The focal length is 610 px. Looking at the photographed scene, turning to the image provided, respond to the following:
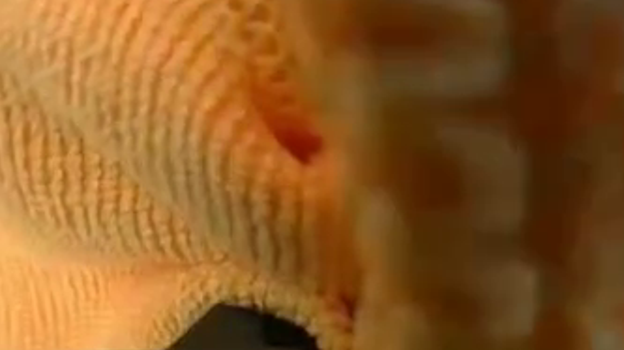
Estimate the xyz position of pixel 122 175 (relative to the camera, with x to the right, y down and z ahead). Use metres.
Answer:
(-0.026, 0.000, 0.082)

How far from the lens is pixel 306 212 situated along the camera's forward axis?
7.5cm

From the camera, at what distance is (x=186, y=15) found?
77mm

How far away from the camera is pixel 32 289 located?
93mm

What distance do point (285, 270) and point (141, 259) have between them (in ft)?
0.073

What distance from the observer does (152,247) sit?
0.083m

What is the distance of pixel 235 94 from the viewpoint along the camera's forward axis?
7.7 cm

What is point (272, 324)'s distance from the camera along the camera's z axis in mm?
67

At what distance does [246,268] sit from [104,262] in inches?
0.93

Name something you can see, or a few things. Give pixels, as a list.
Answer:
- cloth [255,244]

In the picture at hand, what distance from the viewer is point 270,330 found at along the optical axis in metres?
0.066

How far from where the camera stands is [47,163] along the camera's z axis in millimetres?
84

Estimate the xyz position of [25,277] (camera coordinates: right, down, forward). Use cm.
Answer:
(-4.4, 1.6, 9.3)
